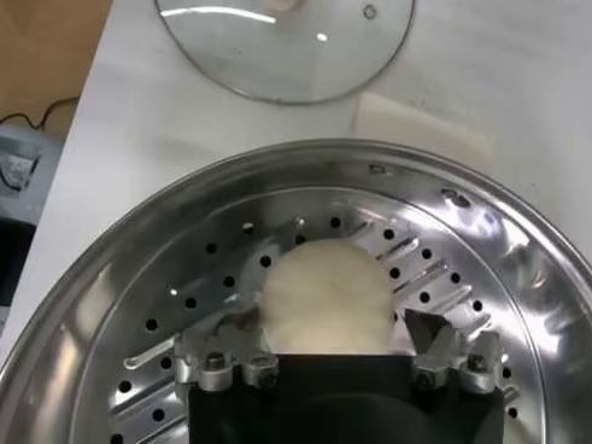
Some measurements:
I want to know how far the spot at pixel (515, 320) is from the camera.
231 mm
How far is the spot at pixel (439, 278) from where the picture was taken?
245 mm
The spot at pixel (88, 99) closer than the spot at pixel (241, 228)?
no
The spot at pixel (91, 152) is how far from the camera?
392 mm
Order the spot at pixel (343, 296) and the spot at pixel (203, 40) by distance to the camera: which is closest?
the spot at pixel (343, 296)
